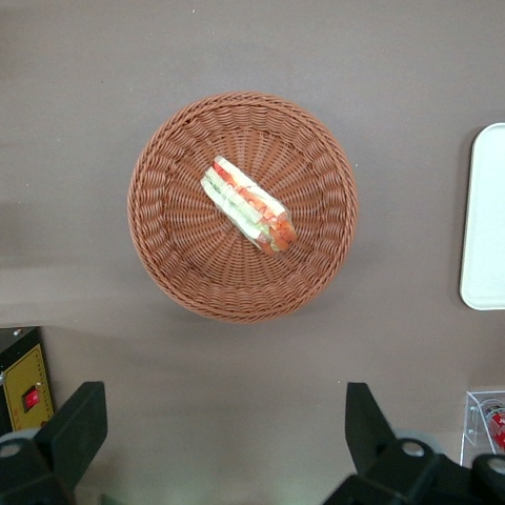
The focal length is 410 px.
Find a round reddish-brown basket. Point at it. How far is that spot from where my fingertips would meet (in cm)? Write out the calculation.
Where the fingertips would meet: at (229, 388), depth: about 16.3 cm
Round reddish-brown basket: at (174, 262), depth: about 56.5 cm
Ahead = object depth - fingertip depth = 56.5 - 16.3 = 40.2 cm
Right of the fingertips: about -10.6 cm
Down from the fingertips: about -4.6 cm
Total distance = sqrt(ahead^2 + right^2 + down^2) = sqrt(40.2^2 + (-10.6)^2 + (-4.6)^2) = 41.8 cm
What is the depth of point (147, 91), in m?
0.542
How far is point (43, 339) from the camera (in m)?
0.612
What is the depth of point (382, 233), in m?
0.587
